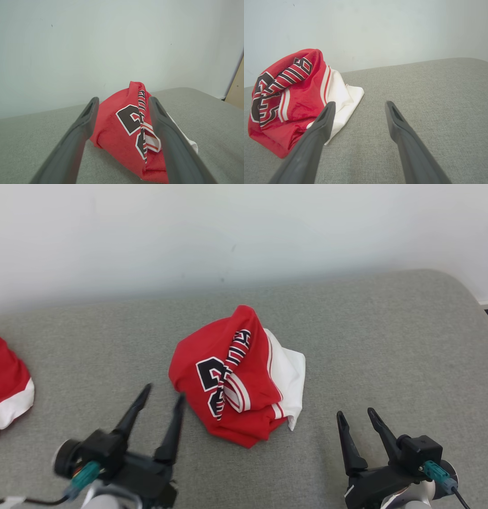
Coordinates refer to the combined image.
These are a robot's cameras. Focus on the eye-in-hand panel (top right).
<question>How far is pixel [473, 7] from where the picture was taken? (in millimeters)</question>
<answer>418</answer>
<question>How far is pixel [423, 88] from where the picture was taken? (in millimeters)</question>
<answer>262</answer>
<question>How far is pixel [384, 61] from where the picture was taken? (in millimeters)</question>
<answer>542</answer>
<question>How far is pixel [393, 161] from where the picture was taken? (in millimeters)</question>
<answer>157</answer>
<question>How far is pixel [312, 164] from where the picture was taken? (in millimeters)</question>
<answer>62</answer>
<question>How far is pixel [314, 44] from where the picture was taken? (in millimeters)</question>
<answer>519</answer>
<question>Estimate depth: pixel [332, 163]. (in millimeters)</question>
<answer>166</answer>
